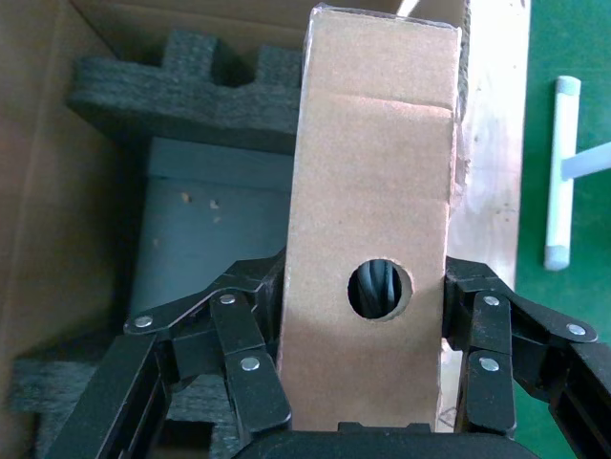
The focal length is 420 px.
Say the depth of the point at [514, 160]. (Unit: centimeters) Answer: Looks like 114.9 centimeters.
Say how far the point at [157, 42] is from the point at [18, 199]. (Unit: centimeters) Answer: Somewhere around 19.2 centimeters.
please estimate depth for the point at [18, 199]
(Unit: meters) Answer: About 0.337 meters.
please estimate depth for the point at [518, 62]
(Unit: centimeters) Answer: Approximately 114.2 centimeters.
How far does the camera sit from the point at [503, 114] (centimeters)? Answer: It's 114.3 centimeters away.
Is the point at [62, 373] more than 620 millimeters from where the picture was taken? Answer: No.
